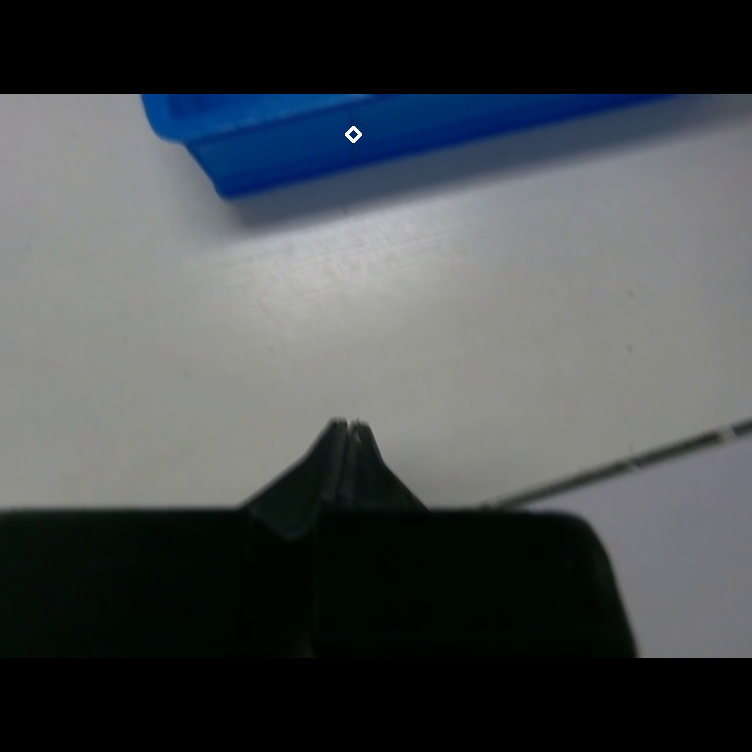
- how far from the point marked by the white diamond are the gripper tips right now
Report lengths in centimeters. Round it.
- Approx. 17 cm.
